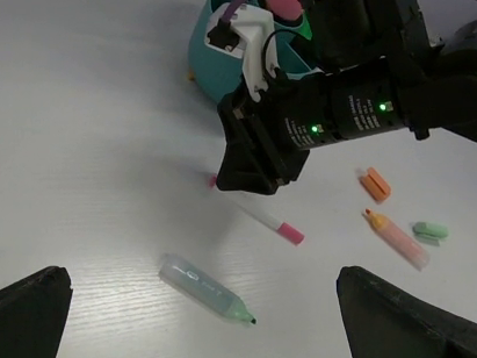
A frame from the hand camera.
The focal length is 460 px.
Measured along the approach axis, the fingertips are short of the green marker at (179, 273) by 0.145m.
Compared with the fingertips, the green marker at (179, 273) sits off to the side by 0.031m left.
